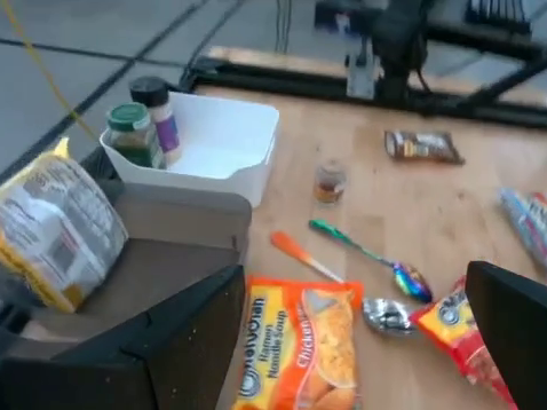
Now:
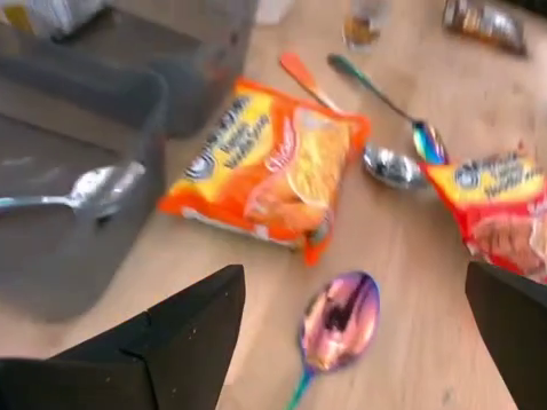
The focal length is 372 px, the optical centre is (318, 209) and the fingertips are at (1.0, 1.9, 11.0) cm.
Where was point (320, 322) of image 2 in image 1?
out of view
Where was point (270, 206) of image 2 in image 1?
[312, 401]
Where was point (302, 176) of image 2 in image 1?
[327, 362]
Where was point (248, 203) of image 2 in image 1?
[295, 404]
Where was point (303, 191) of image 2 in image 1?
[333, 377]
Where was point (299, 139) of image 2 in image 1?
[314, 325]
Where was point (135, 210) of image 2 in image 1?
out of view
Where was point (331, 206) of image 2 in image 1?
[356, 381]
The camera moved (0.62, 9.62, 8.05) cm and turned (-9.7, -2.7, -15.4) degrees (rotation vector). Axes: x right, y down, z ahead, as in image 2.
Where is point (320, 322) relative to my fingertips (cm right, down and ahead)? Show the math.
Same point in image 1: out of view, so can't triangulate
Estimated depth ≈ 22.7 cm
Right of the camera = (x − centre x) × depth / focal length = (320 − 318) × 22.7 / 372 = 0.1 cm
Down from the camera = (y − centre y) × depth / focal length = (322 − 209) × 22.7 / 372 = 6.9 cm
Offset = (right, down, depth) − fingertips = (0.1, 6.9, 22.7) − (1.0, 1.9, 11.0) = (-0.9, 5.0, 11.7) cm
Is that point where the fingertips would close? no
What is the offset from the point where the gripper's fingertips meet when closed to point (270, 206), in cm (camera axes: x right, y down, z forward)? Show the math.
Same point in image 1: (312, 401)
Lens distortion: small
Corrected for the turn = (312, 401) rotated by (9.7, 2.7, 15.4) degrees = (290, 322)
Shift in y = 322 − 206 = 116 px
Pixels from centre = 322 − 209 = 113 px
Depth = (focal length × move down − pixels from centre × move ahead) / shift = (372 × 9.62 − 113 × 8.05) / 116 = (3578.64 − 909.65) / 116 = 2668.99 / 116 = 23.0 cm
Right of the camera = (x − centre x) × depth / focal length = (270 − 318) × 23.0 / 372 = -3.0 cm
Down from the camera = (y − centre y) × depth / focal length = (206 − 209) × 23.0 / 372 = -0.2 cm
Offset = (right, down, depth) − fingertips = (-3.0, -0.2, 23.0) − (1.0, 1.9, 11.0) = (-4.0, -2.1, 12.0) cm
Is that point where the fingertips would close? no
